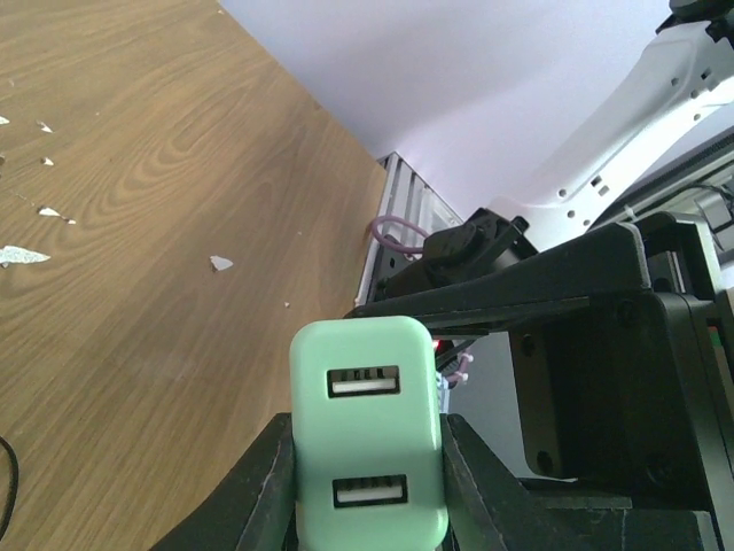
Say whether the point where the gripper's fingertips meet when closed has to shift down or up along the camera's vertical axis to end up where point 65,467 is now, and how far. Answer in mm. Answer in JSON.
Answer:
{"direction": "down", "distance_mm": 50}

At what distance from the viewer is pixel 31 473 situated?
0.624ft

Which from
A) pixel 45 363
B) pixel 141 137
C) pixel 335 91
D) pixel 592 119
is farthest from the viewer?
pixel 335 91

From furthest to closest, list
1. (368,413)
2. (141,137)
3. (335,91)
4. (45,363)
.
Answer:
(335,91), (141,137), (45,363), (368,413)

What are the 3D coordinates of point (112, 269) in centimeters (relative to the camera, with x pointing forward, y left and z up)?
(26.3, 14.8, 0.7)

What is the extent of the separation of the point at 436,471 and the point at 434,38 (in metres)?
0.586

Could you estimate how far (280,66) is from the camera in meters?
0.552

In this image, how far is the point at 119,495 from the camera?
20.9 cm

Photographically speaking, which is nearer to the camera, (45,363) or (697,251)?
(697,251)

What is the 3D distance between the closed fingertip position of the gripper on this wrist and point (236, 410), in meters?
0.203

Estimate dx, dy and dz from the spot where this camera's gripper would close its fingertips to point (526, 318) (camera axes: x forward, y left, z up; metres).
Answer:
(0.032, -0.045, 0.023)

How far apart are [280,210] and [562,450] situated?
12.67 inches

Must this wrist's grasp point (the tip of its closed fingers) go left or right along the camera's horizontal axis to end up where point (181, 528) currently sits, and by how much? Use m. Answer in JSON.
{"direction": "left", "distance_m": 0.024}

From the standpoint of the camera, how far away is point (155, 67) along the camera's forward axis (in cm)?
38.1

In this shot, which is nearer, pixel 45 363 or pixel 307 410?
pixel 307 410

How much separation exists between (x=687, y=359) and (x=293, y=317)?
0.909 feet

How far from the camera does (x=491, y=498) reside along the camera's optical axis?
0.061 metres

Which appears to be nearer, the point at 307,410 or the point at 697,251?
the point at 307,410

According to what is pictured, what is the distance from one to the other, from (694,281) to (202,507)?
0.136 meters

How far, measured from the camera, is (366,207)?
52.9 centimetres

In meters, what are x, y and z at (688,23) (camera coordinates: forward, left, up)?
(0.330, -0.239, 0.190)

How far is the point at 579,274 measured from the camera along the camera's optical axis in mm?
116

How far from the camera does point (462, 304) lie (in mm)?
117

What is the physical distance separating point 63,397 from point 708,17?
1.542 feet

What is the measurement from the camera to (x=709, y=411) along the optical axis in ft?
0.355

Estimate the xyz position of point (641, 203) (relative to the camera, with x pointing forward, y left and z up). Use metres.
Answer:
(0.603, -0.373, 0.103)

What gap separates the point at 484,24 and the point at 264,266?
412mm
